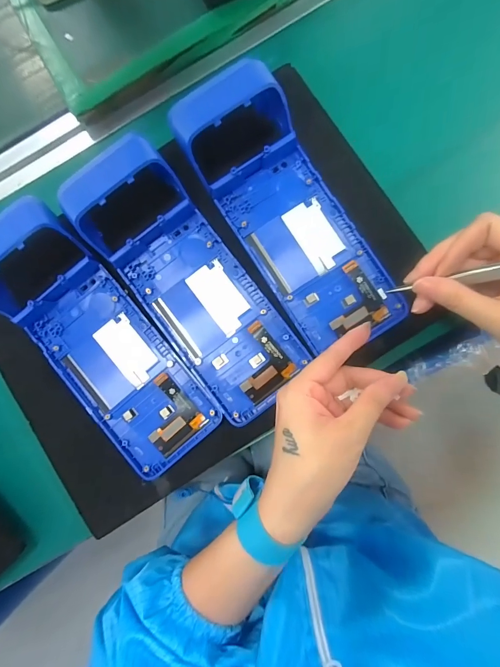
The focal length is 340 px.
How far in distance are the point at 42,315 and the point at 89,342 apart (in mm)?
44

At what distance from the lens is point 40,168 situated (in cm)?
31.5

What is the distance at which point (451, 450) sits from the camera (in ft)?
3.613

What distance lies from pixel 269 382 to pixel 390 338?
0.102 m

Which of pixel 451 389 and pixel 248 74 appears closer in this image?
pixel 248 74

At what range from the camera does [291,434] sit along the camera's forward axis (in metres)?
0.216

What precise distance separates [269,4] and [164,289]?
0.264 m

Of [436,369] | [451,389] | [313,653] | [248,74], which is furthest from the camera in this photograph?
[451,389]

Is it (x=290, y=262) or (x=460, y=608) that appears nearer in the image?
(x=460, y=608)

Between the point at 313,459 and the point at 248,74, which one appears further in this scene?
the point at 248,74

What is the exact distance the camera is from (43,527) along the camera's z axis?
0.935 ft

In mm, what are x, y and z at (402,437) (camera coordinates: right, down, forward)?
(536, 365, 1204)

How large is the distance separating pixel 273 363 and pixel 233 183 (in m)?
0.147

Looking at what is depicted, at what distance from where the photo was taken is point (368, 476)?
43.7 centimetres

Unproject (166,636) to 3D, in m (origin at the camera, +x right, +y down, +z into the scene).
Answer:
(-0.052, 0.189, 0.214)

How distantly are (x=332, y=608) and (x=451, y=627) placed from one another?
70mm

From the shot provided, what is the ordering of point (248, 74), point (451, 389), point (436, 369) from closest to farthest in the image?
1. point (248, 74)
2. point (436, 369)
3. point (451, 389)

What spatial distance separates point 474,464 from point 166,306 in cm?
116.6

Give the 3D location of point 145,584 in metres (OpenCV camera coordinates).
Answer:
(-0.073, 0.174, 0.238)

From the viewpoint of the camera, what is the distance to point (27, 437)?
287 millimetres

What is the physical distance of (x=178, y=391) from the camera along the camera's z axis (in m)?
0.269

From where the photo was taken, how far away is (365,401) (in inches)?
8.84

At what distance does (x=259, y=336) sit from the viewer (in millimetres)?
267
